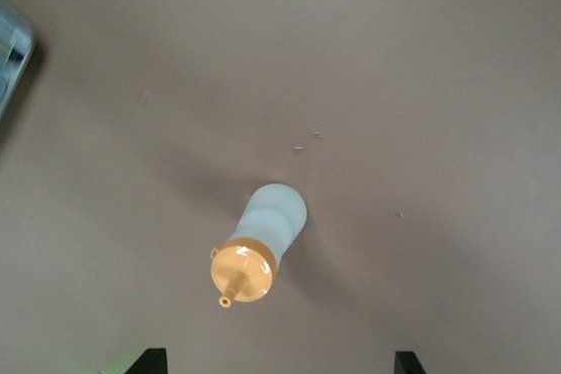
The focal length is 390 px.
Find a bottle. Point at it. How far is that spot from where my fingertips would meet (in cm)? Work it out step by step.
Where the fingertips would meet: pixel (283, 359), depth: about 16.4 cm
Bottle: pixel (245, 263), depth: about 32.9 cm
Ahead = object depth - fingertip depth = 32.9 - 16.4 = 16.5 cm
Right of the fingertips: about -4.3 cm
Down from the fingertips: about -2.1 cm
Total distance = sqrt(ahead^2 + right^2 + down^2) = sqrt(16.5^2 + (-4.3)^2 + (-2.1)^2) = 17.2 cm
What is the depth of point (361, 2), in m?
0.39
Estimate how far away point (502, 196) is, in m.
0.43
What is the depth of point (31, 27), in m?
0.44
